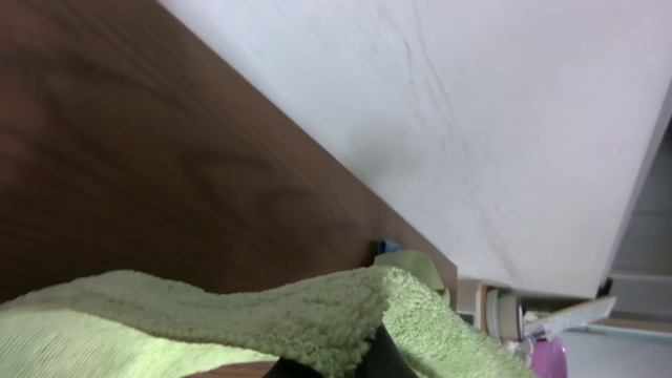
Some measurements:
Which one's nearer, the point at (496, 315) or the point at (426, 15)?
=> The point at (426, 15)
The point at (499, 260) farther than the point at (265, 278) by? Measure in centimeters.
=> 61.8 centimeters
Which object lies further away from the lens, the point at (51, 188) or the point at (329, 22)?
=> The point at (329, 22)
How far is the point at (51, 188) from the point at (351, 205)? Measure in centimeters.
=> 35.4 centimeters
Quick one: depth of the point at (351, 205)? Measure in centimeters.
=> 49.9 centimeters
